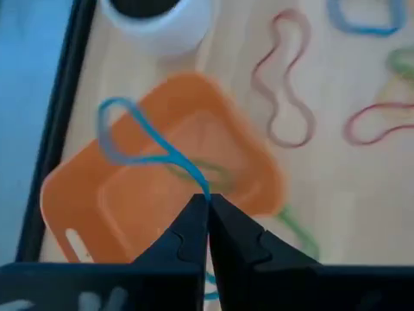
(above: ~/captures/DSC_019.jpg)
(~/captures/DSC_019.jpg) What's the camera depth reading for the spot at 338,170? About 281 mm.
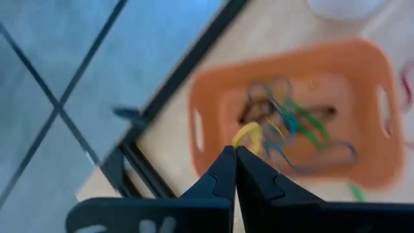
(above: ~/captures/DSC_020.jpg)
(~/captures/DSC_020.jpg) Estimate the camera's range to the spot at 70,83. About 1617 mm.
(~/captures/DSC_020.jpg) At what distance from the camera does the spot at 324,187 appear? About 267 mm.
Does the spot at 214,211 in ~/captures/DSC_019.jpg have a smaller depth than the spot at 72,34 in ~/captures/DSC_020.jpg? Yep.
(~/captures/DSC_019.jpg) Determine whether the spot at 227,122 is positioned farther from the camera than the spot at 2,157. Nope.
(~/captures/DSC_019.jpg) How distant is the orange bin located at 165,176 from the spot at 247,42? About 170 mm.
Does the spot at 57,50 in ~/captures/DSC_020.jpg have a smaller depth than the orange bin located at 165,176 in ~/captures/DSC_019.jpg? Nope.
